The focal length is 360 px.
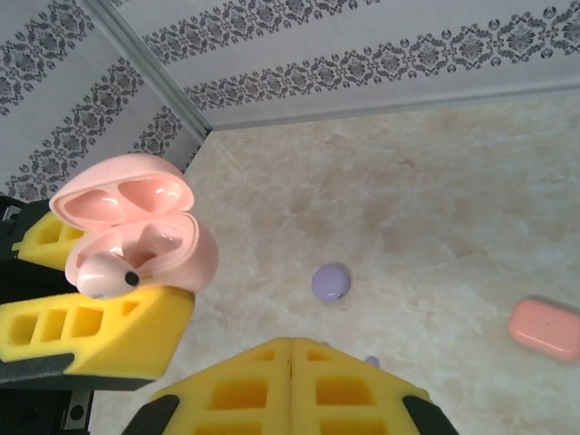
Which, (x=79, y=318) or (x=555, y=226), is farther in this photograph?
(x=555, y=226)

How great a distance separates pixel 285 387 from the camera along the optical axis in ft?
0.22

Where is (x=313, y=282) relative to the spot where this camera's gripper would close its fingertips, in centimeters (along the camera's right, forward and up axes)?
(2.9, 37.6, -4.5)

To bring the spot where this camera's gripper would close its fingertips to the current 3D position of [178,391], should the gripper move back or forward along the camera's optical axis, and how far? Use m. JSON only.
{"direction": "back", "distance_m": 0.028}

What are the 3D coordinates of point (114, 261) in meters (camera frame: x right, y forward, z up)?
(-0.048, 0.097, -0.011)

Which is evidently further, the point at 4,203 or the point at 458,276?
the point at 458,276

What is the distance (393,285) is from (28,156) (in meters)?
0.66

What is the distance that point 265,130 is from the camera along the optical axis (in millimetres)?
766

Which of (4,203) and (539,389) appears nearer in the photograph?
(4,203)

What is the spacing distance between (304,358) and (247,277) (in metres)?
0.48

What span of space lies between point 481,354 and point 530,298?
0.08 metres

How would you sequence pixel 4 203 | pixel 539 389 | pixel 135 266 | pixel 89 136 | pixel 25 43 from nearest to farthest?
pixel 135 266 < pixel 4 203 < pixel 539 389 < pixel 25 43 < pixel 89 136

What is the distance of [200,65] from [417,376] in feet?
2.30

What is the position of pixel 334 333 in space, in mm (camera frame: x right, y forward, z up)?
(55, 435, -138)

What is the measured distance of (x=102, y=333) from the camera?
0.11 meters

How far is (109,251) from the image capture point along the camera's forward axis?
11.6 centimetres

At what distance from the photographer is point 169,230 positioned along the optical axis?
0.11 m

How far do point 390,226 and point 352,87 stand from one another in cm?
29.7

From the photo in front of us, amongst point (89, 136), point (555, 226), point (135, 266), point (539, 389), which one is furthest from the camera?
point (89, 136)

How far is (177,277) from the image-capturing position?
11.1 centimetres

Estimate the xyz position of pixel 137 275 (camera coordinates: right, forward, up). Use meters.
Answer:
(-0.043, 0.101, -0.015)

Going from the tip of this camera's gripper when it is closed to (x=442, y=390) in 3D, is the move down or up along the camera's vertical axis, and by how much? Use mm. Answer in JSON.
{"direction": "down", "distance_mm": 132}

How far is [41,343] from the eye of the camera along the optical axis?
111mm

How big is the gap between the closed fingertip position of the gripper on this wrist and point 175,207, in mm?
59

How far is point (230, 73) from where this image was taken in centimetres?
73.8

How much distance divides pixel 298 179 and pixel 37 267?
510 mm

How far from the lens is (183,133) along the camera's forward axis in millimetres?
895
